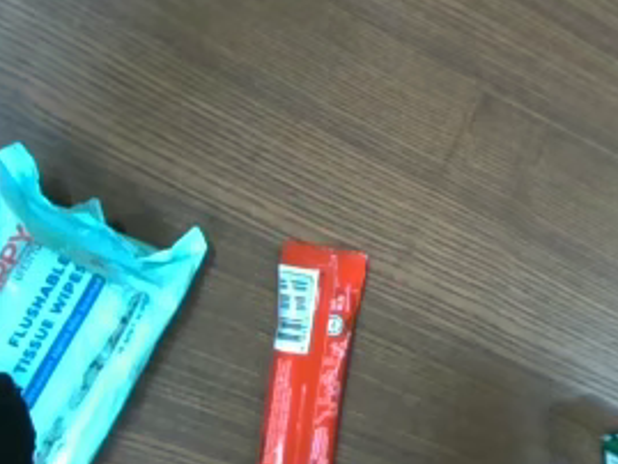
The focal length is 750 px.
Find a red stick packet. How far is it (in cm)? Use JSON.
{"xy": [322, 274], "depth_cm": 29.6}
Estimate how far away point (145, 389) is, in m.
0.278
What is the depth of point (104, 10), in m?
0.286
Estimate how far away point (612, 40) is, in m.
0.364
